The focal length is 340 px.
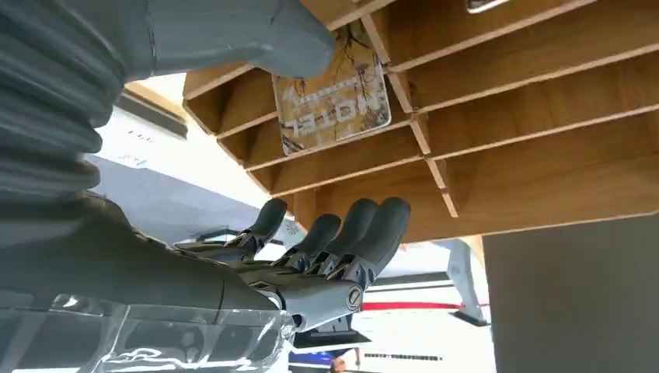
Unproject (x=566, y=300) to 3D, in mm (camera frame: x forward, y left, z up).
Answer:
(225, -160, -75)

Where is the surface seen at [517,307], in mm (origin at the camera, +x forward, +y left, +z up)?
(238, -134, -85)

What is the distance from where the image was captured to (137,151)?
1.053 ft

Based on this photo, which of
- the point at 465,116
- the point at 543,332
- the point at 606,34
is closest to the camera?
the point at 606,34

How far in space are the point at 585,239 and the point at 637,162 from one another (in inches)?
3.55

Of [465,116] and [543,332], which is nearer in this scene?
[465,116]

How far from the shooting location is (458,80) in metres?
0.143

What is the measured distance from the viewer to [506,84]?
13.2 cm

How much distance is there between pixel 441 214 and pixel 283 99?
117 millimetres

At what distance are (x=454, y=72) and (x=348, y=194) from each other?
4.83 inches

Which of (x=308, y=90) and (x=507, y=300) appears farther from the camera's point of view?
(x=507, y=300)

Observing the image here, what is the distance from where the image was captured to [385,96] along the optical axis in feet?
0.437

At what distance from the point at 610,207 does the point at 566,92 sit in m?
0.065

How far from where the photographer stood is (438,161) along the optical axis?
17.5 cm

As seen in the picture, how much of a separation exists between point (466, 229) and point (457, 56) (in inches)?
3.79

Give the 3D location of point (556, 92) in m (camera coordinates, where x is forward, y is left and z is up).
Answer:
(0.146, -0.099, 0.042)

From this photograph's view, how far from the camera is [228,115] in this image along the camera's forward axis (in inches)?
7.20

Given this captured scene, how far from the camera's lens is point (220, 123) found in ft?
0.599

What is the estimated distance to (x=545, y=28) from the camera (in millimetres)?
132

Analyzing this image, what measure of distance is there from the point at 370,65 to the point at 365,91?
10 mm

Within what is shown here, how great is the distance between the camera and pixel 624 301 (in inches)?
8.21

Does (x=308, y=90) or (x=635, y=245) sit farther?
(x=635, y=245)

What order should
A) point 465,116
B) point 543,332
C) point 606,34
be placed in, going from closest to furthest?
point 606,34 < point 465,116 < point 543,332
